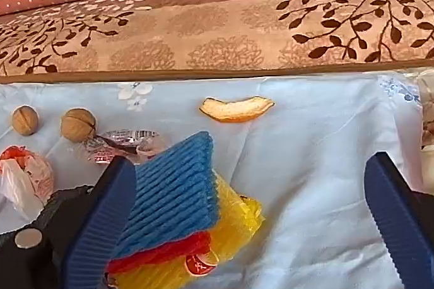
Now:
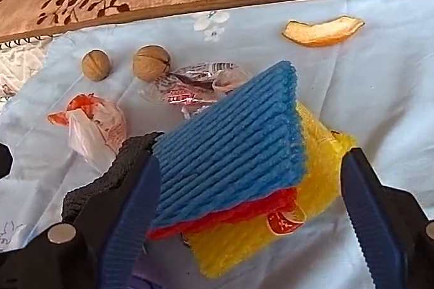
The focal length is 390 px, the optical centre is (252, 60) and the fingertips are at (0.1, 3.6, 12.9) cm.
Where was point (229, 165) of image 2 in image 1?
[156, 212]
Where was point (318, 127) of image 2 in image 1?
[229, 192]
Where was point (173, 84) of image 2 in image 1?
[100, 146]
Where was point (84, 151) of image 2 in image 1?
[15, 199]
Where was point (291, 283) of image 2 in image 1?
out of view
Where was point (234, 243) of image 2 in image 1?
[157, 282]
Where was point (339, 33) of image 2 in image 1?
[250, 111]
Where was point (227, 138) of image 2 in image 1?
[154, 191]
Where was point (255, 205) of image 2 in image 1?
[176, 246]
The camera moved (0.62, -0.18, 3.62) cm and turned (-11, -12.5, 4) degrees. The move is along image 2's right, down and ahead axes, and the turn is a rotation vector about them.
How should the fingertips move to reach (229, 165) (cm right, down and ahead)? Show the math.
Same point in image 1: (156, 212)
Lens distortion: too large to triangulate
Depth by eye ≈ 14.5 cm
Right of the camera = (x - centre x) * depth / focal length = (229 - 252) * 14.5 / 390 = -0.9 cm
Down from the camera = (y - centre y) * depth / focal length = (165 - 60) * 14.5 / 390 = 3.9 cm
From the fingertips = (right, down, depth) - fingertips = (-0.9, 3.9, 14.5) - (0.1, 3.6, 12.9) = (-1.0, 0.3, 1.6) cm
Between the fingers? maybe
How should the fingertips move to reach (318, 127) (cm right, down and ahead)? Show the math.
Same point in image 1: (229, 192)
Lens distortion: too large to triangulate
Depth by eye ≈ 22.8 cm
Right of the camera = (x - centre x) * depth / focal length = (318 - 252) * 22.8 / 390 = 3.9 cm
Down from the camera = (y - centre y) * depth / focal length = (127 - 60) * 22.8 / 390 = 3.9 cm
From the fingertips = (right, down, depth) - fingertips = (3.9, 3.9, 22.8) - (0.1, 3.6, 12.9) = (3.8, 0.3, 9.9) cm
Between the fingers? no
